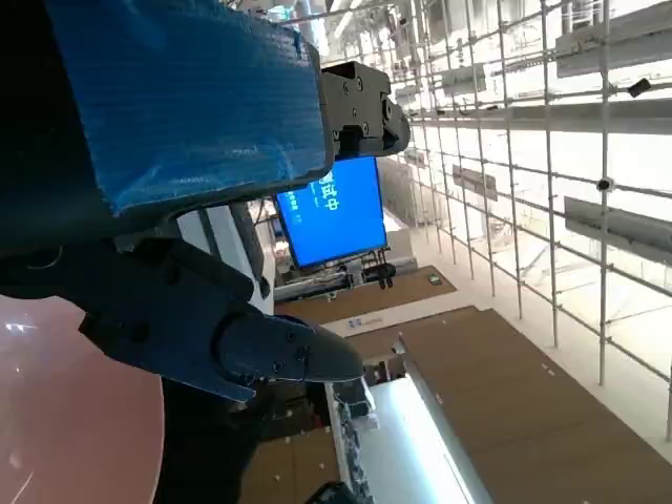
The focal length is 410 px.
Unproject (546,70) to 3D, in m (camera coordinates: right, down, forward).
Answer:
(1.643, -1.427, 3.167)

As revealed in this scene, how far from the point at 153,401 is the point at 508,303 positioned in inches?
170.07

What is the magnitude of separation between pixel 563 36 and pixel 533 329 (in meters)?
2.390

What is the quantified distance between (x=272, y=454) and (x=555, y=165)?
320.1cm

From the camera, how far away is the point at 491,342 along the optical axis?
351.6 centimetres

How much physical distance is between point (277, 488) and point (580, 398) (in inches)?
84.13

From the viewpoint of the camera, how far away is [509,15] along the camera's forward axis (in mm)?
3413

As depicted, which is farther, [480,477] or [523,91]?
[523,91]

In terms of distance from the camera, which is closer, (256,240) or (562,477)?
(256,240)

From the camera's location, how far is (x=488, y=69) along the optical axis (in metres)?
3.929

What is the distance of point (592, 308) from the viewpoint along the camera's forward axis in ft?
11.367

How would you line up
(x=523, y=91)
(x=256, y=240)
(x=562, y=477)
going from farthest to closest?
(x=523, y=91) > (x=562, y=477) > (x=256, y=240)

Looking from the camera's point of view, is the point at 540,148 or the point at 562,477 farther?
the point at 540,148

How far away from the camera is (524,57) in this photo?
3387mm

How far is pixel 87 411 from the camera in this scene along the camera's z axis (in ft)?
1.054

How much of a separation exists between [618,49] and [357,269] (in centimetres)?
213.4

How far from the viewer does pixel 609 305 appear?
329.0cm

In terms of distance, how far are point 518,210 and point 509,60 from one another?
1.410m

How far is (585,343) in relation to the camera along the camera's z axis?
3394 mm

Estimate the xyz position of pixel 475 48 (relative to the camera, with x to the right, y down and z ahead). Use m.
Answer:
(1.371, -2.012, 3.993)

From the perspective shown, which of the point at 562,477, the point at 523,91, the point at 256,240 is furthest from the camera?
the point at 523,91

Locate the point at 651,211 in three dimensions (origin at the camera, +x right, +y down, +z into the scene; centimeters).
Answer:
(210.5, -28.6, 270.9)

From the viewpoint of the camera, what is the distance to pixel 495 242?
15.136 feet
